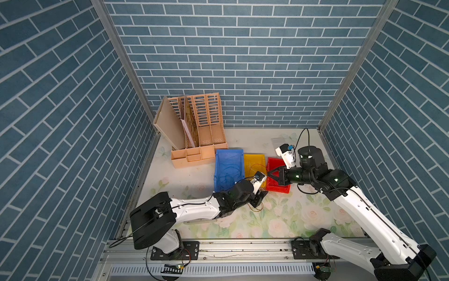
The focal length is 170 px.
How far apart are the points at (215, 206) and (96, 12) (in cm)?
91.9
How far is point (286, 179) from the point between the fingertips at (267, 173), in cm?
10.4
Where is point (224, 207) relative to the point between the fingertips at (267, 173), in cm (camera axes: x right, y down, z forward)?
-17.2, 10.1, -10.7
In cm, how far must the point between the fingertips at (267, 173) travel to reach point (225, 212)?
23.2
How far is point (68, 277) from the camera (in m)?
0.590
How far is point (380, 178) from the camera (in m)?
0.775
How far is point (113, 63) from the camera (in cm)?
82.2
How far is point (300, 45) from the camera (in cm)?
84.9
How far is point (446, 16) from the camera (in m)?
0.539
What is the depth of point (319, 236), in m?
0.658
